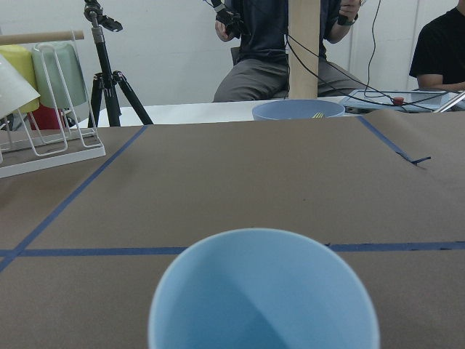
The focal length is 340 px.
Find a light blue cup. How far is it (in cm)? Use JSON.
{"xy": [254, 289], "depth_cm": 17.7}
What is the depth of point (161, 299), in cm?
14.1
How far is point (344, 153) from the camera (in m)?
0.462
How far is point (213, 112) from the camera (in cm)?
114.7
